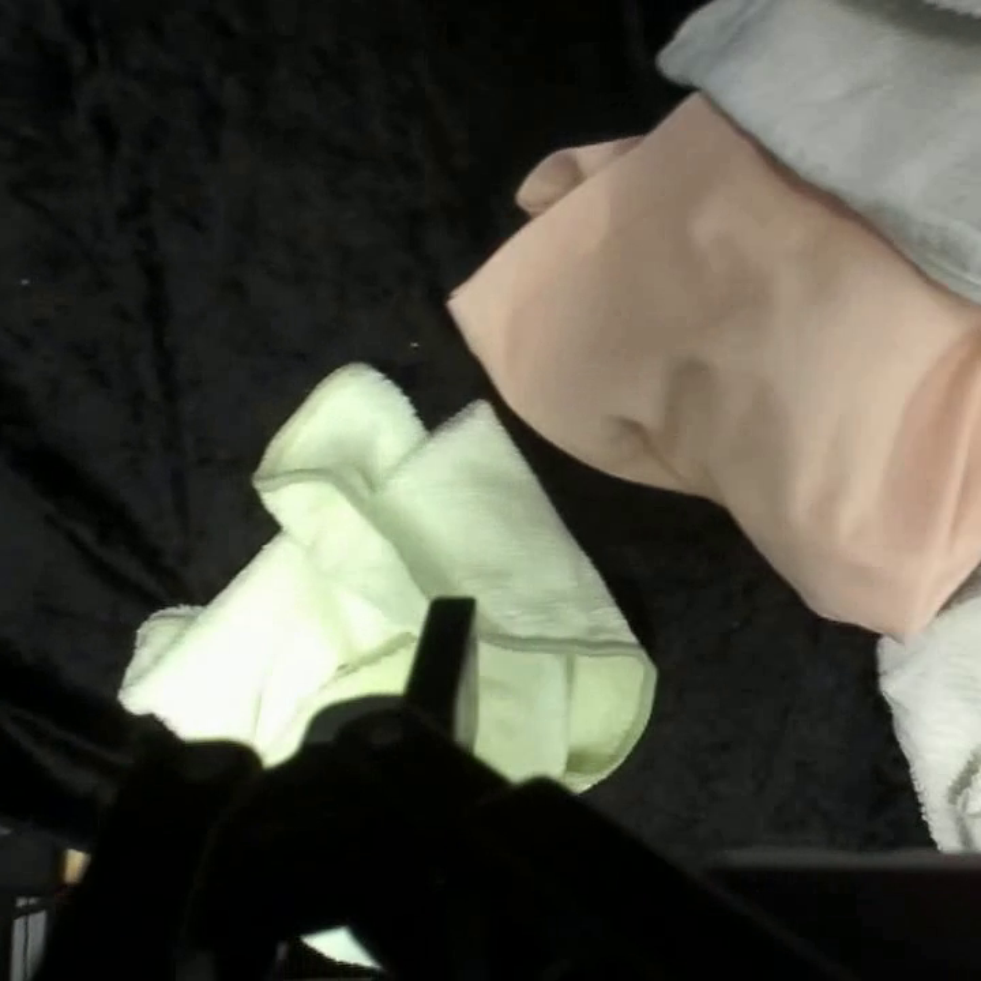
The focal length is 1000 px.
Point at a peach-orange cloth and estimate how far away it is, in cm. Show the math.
Pixel: (715, 338)
Edge pixels: (715, 501), (882, 239)
Size in pixels = sqrt((882 - 715)**2 + (501 - 239)**2) = 311 px
Physical size ~ 9.4 cm
Depth = focal length * physical size / size in pixels = 1000 * 9.4 / 311 = 30.2 cm
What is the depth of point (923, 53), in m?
0.296
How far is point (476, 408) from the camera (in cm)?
33.7
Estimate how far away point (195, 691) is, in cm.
33.1
